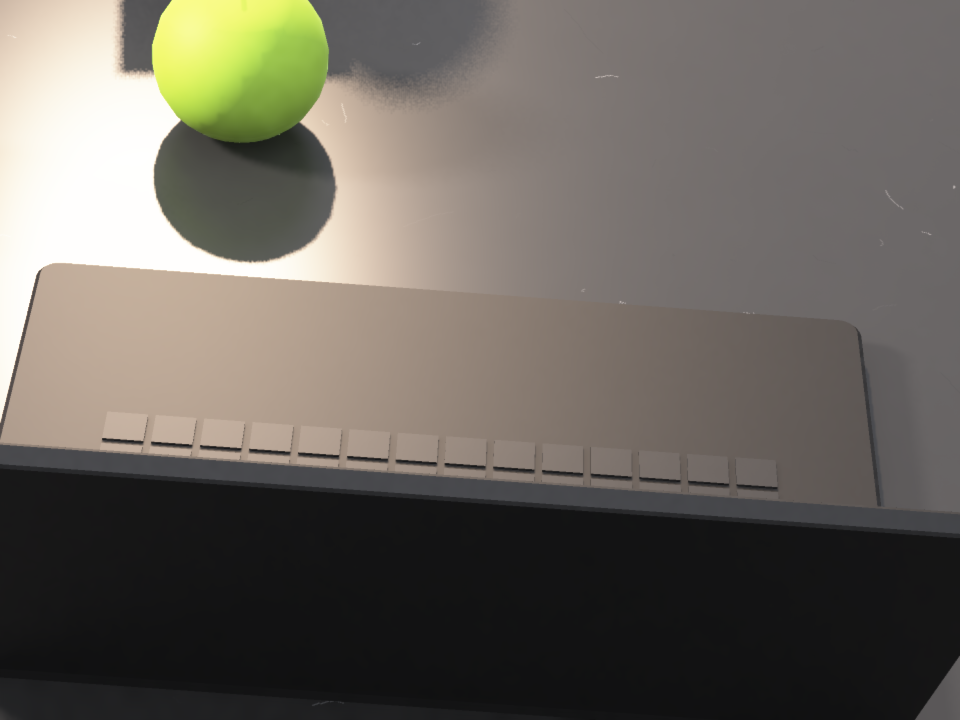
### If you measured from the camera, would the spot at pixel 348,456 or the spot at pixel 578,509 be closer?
The spot at pixel 578,509.

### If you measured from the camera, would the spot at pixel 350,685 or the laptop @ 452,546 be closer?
The laptop @ 452,546.

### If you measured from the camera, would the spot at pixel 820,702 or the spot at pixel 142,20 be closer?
The spot at pixel 820,702.

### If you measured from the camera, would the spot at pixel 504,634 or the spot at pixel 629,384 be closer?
The spot at pixel 504,634.

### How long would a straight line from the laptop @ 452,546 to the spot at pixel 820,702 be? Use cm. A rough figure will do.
19 cm.

